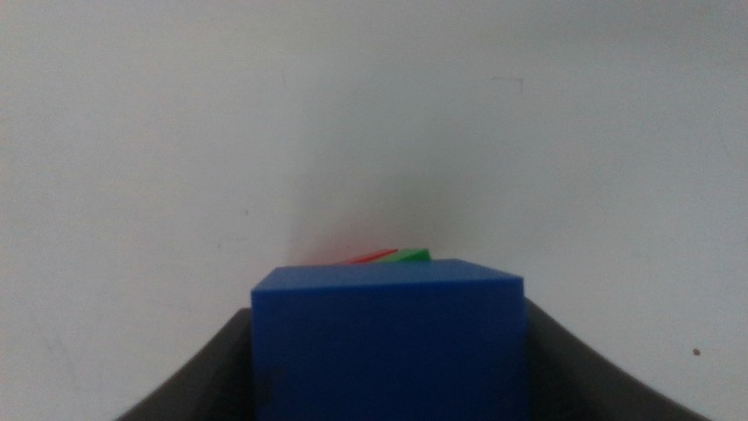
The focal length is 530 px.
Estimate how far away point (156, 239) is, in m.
0.244
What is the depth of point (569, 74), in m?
0.259
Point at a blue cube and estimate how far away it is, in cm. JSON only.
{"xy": [388, 339], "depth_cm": 10.2}
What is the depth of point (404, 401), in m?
0.102
